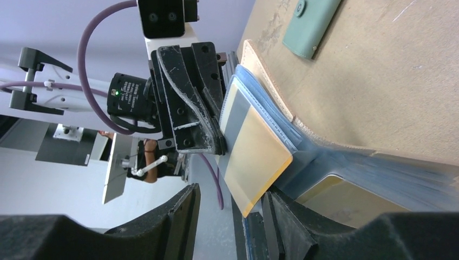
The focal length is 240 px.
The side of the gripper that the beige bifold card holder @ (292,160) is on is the right.
